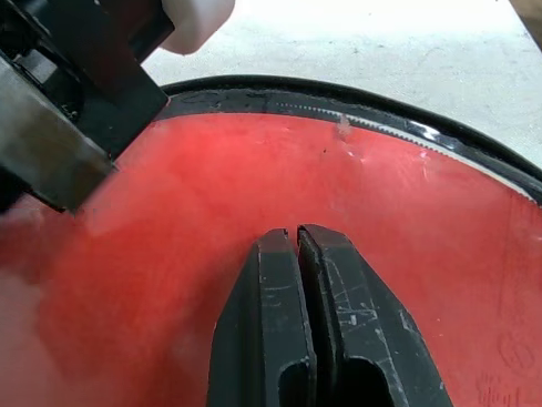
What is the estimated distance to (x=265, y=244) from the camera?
89mm

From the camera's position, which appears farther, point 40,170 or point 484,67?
point 484,67

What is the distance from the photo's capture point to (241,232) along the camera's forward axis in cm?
11.6

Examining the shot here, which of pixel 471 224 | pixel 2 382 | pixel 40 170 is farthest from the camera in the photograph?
pixel 471 224

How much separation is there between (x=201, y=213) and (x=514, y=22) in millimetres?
196

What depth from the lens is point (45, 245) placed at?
10.8 centimetres

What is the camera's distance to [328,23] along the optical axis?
0.718 ft

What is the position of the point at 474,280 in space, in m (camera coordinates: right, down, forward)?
(0.051, 0.019, 0.111)

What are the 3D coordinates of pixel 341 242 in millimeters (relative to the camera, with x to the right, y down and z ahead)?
(14, 8, 89)

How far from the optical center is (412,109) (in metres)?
0.148

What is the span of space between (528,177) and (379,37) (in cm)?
10.9

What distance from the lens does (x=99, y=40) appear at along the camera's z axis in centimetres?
6.3

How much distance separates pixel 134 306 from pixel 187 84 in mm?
75

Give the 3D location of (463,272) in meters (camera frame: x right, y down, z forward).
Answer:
(0.049, 0.018, 0.113)

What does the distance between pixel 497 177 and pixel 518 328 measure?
0.156 feet

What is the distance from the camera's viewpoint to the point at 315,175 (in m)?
0.127

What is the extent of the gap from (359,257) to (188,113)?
78mm

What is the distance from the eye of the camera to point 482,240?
0.390ft

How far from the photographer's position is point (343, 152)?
133 mm

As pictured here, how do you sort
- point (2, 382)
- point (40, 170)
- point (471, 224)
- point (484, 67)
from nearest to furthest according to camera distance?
point (40, 170), point (2, 382), point (471, 224), point (484, 67)

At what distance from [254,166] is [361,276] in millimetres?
59

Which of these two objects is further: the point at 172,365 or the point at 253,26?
the point at 253,26

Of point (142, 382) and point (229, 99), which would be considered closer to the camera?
point (142, 382)
